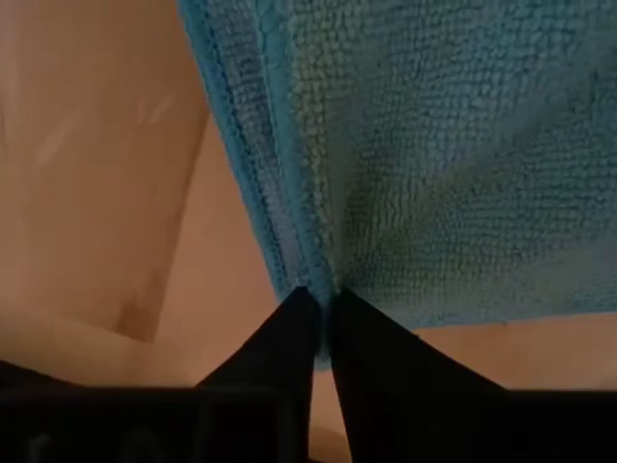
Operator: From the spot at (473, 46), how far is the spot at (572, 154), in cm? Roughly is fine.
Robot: About 3 centimetres.
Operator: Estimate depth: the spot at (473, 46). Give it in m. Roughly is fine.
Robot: About 0.08 metres.
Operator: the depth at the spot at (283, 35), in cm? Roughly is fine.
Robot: About 8 centimetres.
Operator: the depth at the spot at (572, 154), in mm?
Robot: About 92 millimetres.
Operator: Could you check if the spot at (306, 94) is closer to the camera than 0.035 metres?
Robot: Nope.
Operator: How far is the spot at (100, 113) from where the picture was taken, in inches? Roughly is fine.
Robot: About 4 inches.
